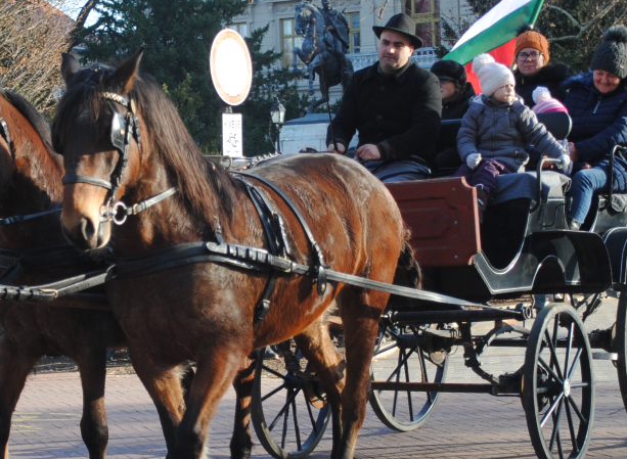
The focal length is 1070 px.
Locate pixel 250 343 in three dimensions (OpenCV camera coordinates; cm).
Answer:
(-28, 51, 471)

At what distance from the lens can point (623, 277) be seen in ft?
23.0

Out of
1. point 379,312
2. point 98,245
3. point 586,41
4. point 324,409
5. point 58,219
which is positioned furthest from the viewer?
point 586,41

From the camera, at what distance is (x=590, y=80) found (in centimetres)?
784

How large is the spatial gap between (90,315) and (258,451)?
282 centimetres

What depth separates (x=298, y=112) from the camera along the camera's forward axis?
47452 mm

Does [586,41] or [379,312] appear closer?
[379,312]

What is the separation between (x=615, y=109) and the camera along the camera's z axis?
7.45 m

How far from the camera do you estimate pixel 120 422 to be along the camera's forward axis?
8066mm

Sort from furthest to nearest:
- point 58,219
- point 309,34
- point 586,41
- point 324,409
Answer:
point 309,34
point 586,41
point 324,409
point 58,219

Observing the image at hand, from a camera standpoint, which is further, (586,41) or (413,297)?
(586,41)

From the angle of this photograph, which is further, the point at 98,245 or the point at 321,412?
the point at 321,412

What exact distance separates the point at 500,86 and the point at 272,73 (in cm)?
4226

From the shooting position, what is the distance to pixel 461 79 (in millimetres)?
8261

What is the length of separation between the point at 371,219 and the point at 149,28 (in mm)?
38247

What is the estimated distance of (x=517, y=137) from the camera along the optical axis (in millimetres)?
6656

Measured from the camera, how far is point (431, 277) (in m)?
6.79

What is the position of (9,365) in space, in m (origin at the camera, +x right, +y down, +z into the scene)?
(-1.36, 0.61, 4.74)

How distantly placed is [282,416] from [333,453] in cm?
245

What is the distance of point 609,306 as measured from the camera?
53.2ft

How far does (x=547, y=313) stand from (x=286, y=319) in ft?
6.06

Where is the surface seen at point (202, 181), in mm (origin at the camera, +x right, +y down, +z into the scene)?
(-487, -210, 4631)

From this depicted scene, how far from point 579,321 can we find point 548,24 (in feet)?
77.8
